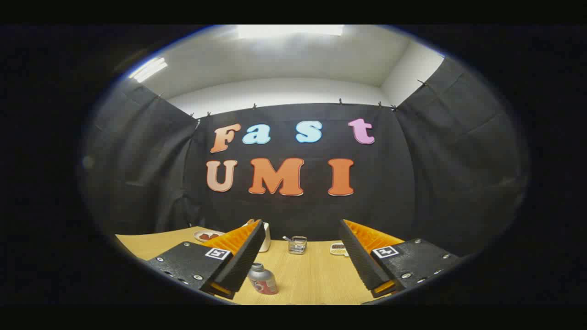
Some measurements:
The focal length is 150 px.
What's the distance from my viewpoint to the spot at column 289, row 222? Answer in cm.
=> 89.2 centimetres.
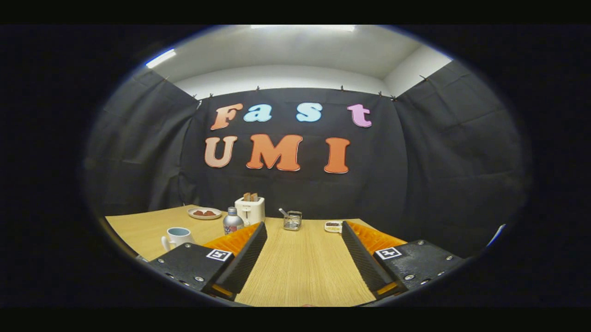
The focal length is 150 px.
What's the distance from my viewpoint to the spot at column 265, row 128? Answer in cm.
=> 100.5 centimetres.
